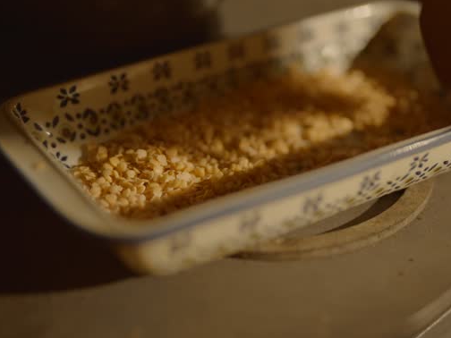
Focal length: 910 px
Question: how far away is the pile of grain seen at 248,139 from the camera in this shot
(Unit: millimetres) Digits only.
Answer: 514

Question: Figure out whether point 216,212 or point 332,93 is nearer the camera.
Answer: point 216,212

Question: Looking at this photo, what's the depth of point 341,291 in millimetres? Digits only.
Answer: 437

